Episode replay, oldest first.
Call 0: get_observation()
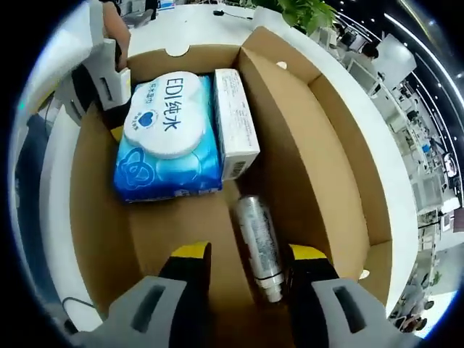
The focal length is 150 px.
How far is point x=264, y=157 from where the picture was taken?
Approximately 13.3 cm

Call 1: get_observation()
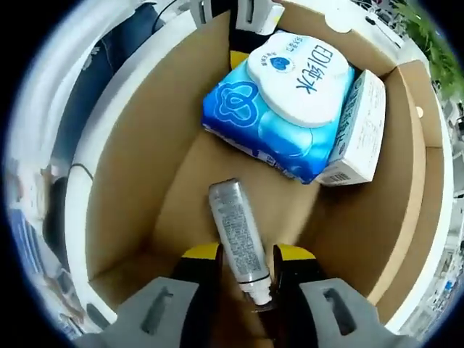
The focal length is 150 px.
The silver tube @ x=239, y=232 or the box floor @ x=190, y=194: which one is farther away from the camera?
The box floor

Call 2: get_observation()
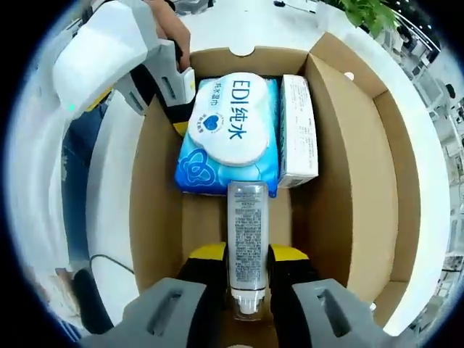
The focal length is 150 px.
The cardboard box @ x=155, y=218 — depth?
Approximately 11.9 cm

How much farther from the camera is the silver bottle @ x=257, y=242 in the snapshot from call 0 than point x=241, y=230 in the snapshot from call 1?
2.8 cm

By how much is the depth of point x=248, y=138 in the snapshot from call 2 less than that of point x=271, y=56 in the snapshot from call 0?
3.5 cm

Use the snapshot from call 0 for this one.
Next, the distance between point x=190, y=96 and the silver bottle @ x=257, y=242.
Approximately 14.9 cm

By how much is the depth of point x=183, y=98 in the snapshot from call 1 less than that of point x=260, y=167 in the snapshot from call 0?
4.7 cm

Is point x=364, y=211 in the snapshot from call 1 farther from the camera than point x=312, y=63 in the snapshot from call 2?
Nope

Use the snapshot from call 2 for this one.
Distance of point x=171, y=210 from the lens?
Approximately 15.0 cm

